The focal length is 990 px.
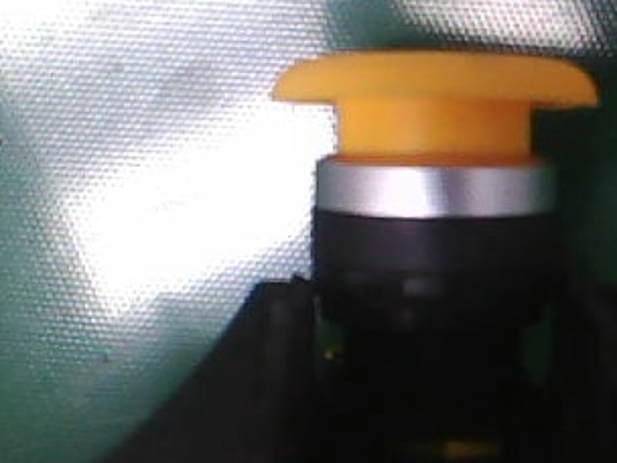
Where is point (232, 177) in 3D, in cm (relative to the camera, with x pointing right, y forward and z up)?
(-1.1, 14.8, 0.8)

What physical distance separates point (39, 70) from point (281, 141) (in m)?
0.04

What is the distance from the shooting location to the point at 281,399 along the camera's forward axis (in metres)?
0.10

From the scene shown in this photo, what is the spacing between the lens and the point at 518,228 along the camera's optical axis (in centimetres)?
10.9

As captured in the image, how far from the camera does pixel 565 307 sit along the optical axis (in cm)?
11.8

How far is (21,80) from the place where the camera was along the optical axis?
0.500 ft

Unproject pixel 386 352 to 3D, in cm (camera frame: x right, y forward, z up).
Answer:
(0.9, 11.1, -1.3)

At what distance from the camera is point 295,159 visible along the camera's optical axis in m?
0.15

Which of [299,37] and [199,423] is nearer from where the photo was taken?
[199,423]

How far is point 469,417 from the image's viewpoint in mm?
110

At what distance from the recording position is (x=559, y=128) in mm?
139

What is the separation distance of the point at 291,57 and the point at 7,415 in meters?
0.07

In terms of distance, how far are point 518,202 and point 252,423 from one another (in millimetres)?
39

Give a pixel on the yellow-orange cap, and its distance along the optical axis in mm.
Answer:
[439,92], 106 mm

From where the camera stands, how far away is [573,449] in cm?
11.2

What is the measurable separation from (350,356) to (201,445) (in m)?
0.03

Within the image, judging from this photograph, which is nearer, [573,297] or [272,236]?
[573,297]

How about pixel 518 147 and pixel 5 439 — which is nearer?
pixel 518 147
